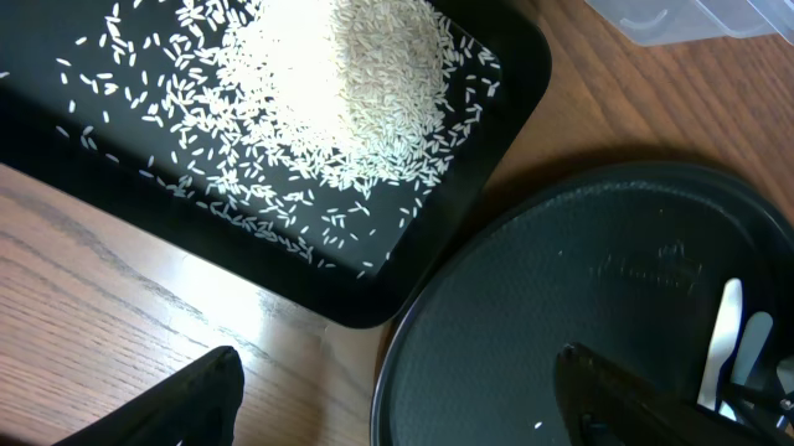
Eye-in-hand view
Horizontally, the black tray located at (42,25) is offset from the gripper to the left.
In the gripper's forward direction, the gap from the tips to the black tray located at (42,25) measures 14.9 centimeters.
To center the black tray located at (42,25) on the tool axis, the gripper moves 17.5 centimeters left and 7.3 centimeters up.
